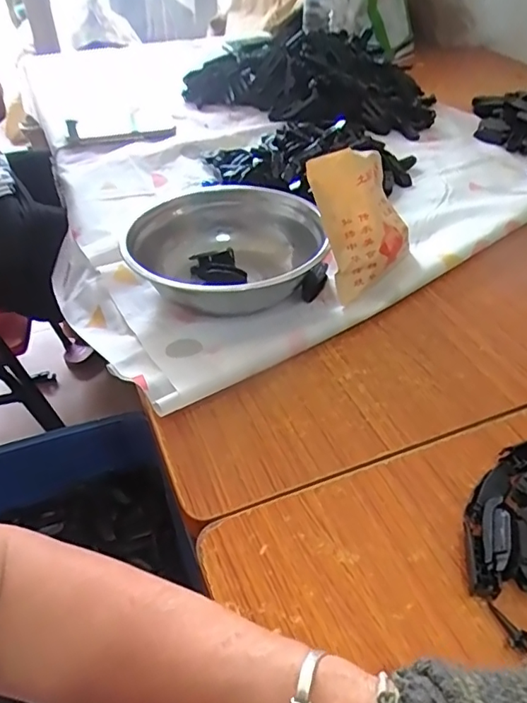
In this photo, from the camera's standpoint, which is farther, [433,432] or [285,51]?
[285,51]

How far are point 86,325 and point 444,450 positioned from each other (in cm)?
35.4

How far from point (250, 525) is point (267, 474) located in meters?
0.040

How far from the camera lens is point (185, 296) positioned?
47.9 cm

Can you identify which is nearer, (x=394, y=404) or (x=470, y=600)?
(x=470, y=600)

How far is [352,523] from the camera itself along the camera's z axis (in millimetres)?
367

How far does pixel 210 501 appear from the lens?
37.8 cm

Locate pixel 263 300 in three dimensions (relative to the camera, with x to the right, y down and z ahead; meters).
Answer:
(0.000, -0.047, 0.500)

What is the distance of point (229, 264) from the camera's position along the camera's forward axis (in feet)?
1.886

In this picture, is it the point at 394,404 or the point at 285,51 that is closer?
the point at 394,404

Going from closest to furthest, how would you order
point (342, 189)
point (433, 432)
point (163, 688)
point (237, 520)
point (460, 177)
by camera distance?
point (163, 688) < point (237, 520) < point (433, 432) < point (342, 189) < point (460, 177)

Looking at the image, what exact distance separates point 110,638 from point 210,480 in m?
0.142

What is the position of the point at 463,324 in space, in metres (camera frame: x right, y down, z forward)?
(0.192, -0.026, 0.517)

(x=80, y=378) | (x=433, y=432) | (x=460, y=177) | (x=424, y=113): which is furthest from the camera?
(x=80, y=378)

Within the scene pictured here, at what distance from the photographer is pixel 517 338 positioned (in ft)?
1.665

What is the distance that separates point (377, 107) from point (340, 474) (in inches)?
27.06

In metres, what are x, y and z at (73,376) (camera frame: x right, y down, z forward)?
(-0.444, 0.059, 1.259)

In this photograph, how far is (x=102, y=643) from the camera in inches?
10.24

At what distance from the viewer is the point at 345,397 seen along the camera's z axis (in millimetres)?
451

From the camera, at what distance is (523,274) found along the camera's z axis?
0.587m

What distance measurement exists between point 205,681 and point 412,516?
0.183 meters

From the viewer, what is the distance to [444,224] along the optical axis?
2.100ft

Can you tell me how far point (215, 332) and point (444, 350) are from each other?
21.1 centimetres
